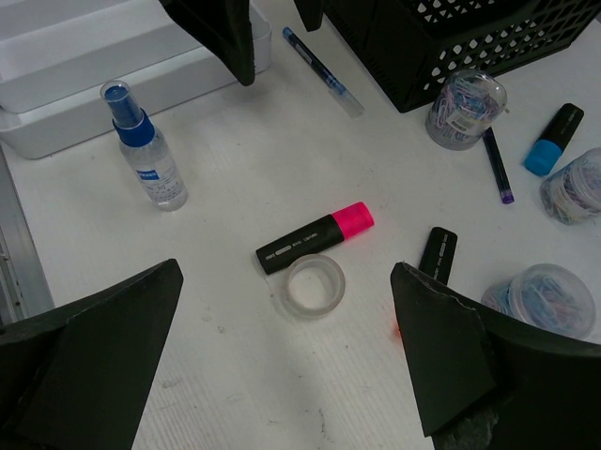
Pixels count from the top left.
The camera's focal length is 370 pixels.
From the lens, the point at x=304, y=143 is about 36.6 centimetres away.
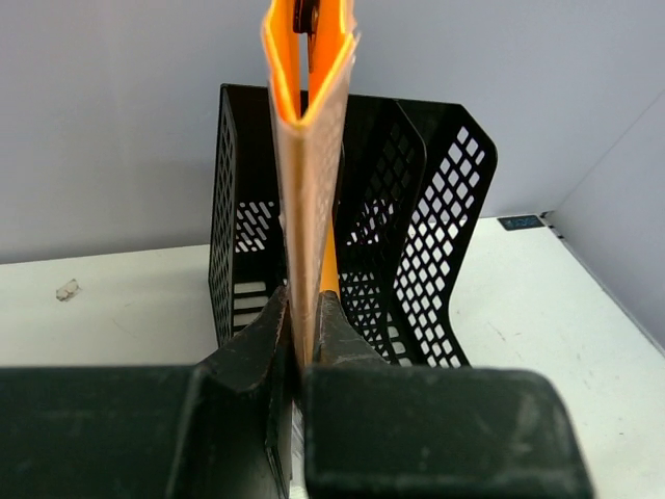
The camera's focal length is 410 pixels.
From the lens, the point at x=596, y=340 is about 63.9 centimetres away.
